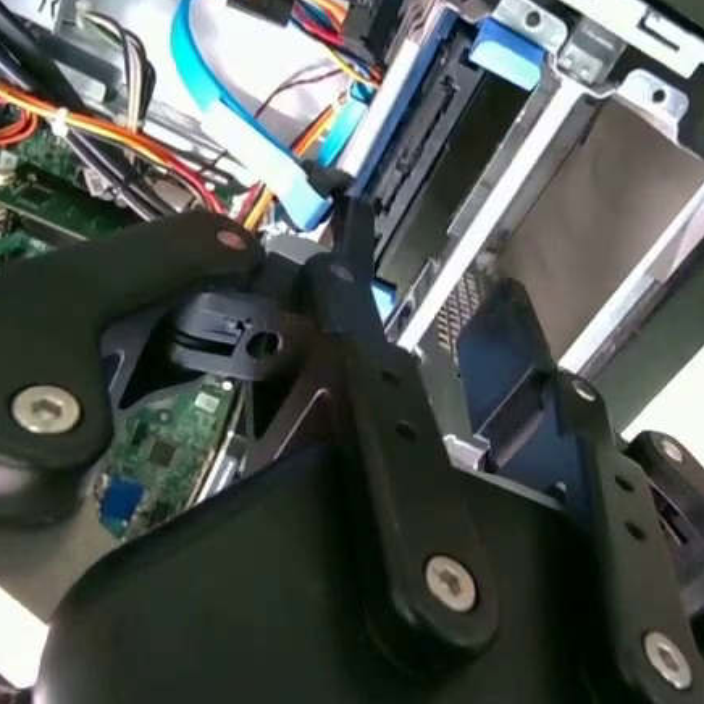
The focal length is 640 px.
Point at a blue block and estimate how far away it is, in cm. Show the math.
Pixel: (499, 50)
Edges: (476, 38), (541, 71)
Apparent span = √((541 - 476)² + (71 - 38)²) = 73 px
True span ≈ 1.6 cm
Depth = focal length · true span / apparent span = 640 · 1.6 / 73 = 14.0 cm
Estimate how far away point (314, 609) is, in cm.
6.3
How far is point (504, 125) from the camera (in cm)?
16.2
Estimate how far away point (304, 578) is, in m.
0.065
